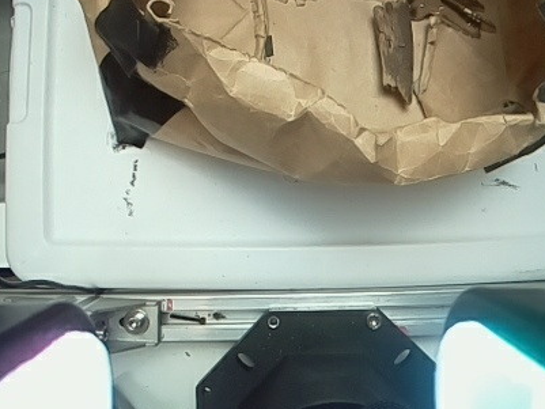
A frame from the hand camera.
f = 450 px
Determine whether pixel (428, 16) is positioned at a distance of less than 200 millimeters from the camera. no
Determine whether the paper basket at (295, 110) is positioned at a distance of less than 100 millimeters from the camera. no
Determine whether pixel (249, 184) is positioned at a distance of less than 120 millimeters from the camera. no
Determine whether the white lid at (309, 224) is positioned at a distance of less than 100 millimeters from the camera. no
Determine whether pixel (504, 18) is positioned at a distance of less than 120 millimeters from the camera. no
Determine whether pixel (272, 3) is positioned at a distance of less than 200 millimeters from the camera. no
